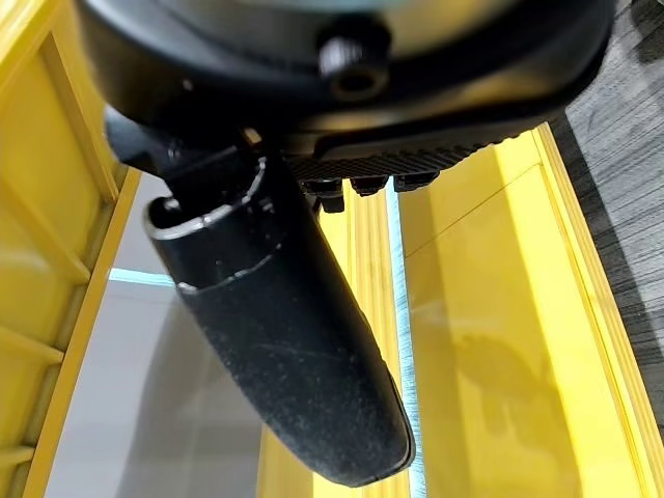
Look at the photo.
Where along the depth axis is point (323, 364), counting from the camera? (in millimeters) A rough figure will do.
Roughly 72 mm.
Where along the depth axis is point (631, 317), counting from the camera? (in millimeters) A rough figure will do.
Roughly 564 mm.
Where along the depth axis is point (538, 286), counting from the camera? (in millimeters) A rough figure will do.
Roughly 499 mm.
